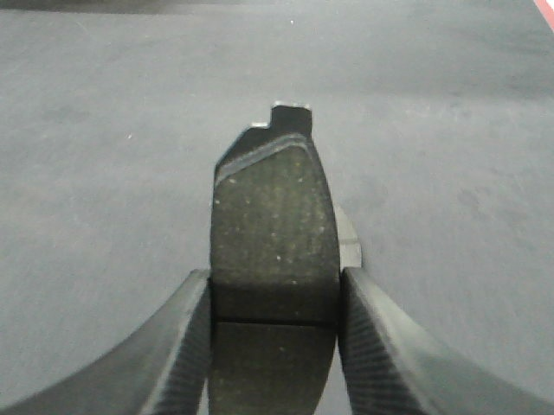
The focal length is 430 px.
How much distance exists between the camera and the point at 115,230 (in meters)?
0.45

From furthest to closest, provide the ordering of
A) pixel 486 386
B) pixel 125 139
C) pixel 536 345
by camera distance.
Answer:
pixel 125 139, pixel 536 345, pixel 486 386

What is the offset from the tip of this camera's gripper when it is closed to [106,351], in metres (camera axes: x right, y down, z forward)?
(-0.141, 0.100, 0.232)

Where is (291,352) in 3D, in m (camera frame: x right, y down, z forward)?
(0.004, 0.043, 0.115)

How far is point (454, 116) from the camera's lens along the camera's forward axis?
56.5cm

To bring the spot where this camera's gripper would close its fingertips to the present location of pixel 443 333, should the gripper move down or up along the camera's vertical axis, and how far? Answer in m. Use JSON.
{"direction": "down", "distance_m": 0.082}

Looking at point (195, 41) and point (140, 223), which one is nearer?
point (140, 223)

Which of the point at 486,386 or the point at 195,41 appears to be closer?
the point at 486,386

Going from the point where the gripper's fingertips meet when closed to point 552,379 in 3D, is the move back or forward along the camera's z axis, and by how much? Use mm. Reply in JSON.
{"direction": "forward", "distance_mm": 193}

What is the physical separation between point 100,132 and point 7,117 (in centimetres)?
16.3

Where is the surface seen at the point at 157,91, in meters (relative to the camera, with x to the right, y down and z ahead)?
(-0.185, -0.157, 0.659)

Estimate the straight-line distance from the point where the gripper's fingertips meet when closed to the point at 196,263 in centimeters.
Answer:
30.4

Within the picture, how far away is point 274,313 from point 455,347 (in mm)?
280

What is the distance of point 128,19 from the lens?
0.88 m

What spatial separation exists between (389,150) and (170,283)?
29.9 cm

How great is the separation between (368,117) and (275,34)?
31.5 centimetres

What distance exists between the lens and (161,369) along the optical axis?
0.232 feet

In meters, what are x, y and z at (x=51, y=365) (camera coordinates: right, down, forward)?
(-0.182, 0.139, 0.347)

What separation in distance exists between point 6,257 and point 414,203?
1.376 feet

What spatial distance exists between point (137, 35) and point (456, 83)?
1.898 ft

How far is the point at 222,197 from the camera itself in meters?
0.10

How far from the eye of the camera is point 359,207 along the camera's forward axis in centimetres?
45.3

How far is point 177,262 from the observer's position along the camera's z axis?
16.30 inches

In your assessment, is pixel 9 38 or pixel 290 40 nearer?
pixel 290 40

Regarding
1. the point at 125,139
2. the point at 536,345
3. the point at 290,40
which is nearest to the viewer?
the point at 536,345

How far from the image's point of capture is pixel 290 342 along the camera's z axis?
0.11 metres

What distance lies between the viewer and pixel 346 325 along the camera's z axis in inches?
4.29
